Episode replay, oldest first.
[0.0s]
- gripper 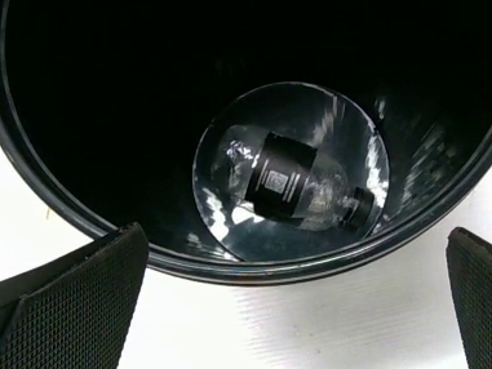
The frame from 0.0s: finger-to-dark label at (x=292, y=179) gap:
242 mm
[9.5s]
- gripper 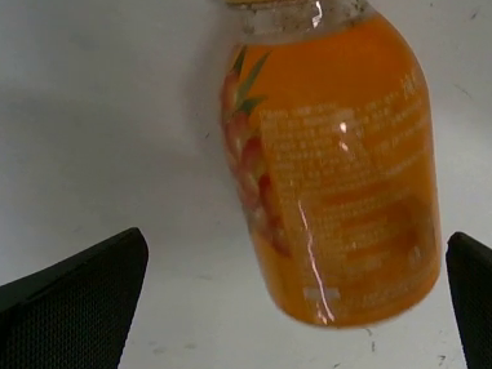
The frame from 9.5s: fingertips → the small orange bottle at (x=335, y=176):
29 mm
